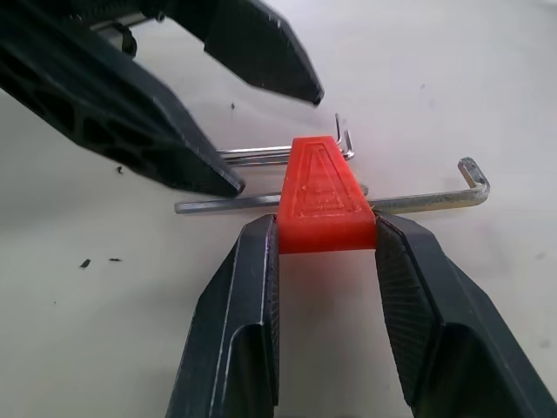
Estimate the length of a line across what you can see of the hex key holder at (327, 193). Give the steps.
True size: about 2.4 cm
Endpoints: (281, 196), (362, 191)
Size in pixels = sqrt((362 - 281)^2 + (196 - 191)^2) = 81 px
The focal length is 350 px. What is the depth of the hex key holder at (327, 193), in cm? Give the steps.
Distance = focal length * true size / size in pixels = 350 * 2.4 / 81 = 10.4 cm
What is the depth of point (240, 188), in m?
0.09
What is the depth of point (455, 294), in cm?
6.2
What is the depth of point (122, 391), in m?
0.09
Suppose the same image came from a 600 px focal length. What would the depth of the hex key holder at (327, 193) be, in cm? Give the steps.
Distance = focal length * true size / size in pixels = 600 * 2.4 / 81 = 17.8 cm
